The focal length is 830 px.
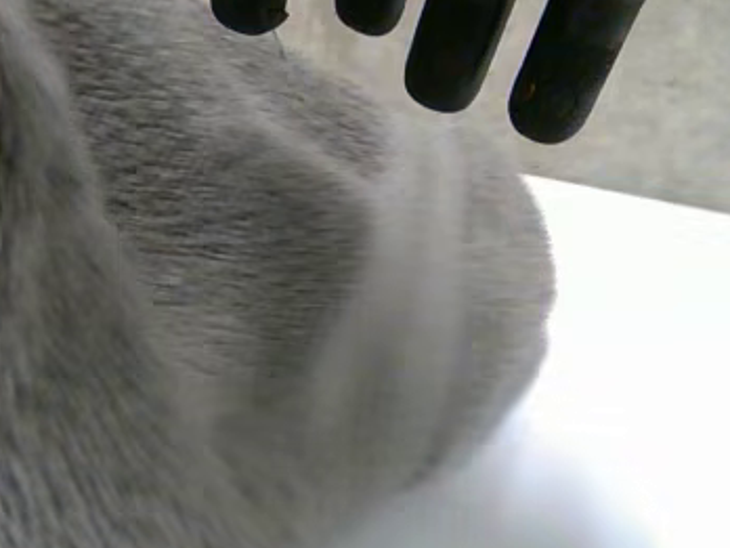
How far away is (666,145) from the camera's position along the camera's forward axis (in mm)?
628

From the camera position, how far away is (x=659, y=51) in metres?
0.61

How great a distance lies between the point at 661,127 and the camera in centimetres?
62.5

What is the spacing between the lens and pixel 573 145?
0.64 meters

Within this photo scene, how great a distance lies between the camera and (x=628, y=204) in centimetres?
61.0

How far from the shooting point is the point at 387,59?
0.66 metres

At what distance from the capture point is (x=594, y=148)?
0.64 m

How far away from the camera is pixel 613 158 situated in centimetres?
64.0
